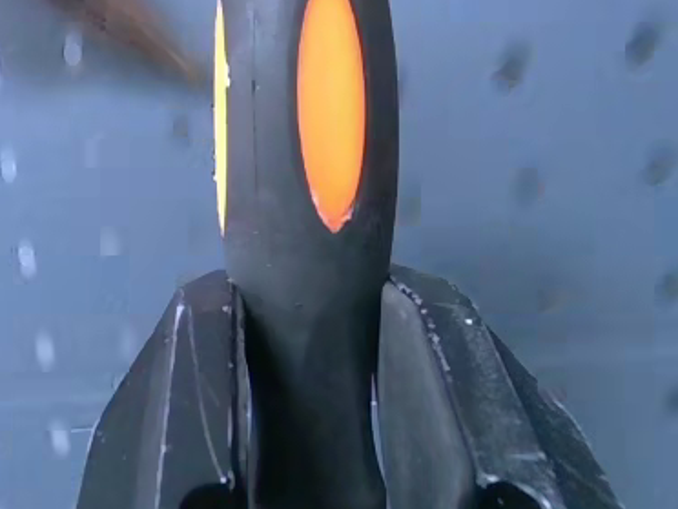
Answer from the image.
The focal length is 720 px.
Not the pixel distance, the real one: how far is the screwdriver at pixel (305, 218) from point (653, 4)?
A: 45 centimeters B: 11 centimeters C: 22 centimeters D: 5 centimeters
-> B
I'd like to know the distance between point (339, 161) and point (236, 508).
A: 4 centimeters B: 2 centimeters C: 1 centimeter D: 9 centimeters
-> A
I want to know how far point (339, 161) is from the camera.
A: 9 centimeters B: 18 centimeters
-> A
Where along the depth axis is the screwdriver at pixel (305, 218), counting from the camera?
A: 8 centimeters B: 16 centimeters C: 28 centimeters
-> A
From the camera, how far is point (226, 234)?
A: 9 centimeters B: 16 centimeters C: 5 centimeters D: 28 centimeters
-> A
How far does point (653, 4) lie from the point of view of this shot?
A: 8 centimeters B: 15 centimeters C: 28 centimeters
-> B
